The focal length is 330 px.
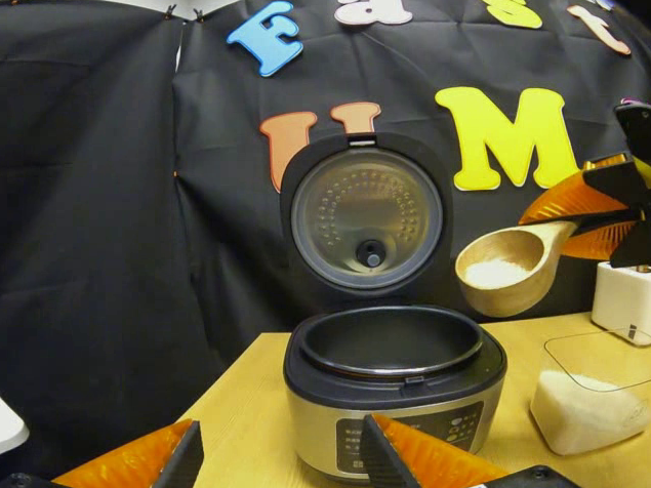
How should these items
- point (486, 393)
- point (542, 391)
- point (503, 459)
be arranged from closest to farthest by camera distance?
1. point (486, 393)
2. point (503, 459)
3. point (542, 391)

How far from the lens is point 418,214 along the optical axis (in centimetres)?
41.5

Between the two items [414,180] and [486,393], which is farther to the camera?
[414,180]

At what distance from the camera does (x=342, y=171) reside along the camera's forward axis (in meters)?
0.396

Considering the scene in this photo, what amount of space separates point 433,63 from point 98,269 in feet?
3.276

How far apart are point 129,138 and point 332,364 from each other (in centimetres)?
81.8

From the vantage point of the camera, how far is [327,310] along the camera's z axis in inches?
17.18

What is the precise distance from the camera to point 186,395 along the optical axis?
76.6cm

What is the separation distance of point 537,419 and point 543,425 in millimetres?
23

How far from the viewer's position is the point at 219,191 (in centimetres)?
82.0

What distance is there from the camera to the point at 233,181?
820mm

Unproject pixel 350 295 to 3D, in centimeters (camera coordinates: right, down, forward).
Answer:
(3.3, 7.7, 42.3)

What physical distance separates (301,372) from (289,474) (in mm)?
149

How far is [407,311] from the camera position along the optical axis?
40.1 cm

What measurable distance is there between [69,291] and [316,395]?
668mm

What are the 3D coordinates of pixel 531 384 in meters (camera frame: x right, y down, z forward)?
(0.331, 0.227, 0.385)

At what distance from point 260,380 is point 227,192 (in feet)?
1.792

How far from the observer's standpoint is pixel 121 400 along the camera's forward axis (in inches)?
24.37

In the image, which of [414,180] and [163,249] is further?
[163,249]

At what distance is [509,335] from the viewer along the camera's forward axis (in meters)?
0.594

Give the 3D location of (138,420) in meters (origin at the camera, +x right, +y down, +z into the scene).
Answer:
(-0.494, 0.527, 0.641)

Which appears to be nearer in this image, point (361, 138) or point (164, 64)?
point (361, 138)

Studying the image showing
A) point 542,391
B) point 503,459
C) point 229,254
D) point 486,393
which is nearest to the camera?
point 486,393
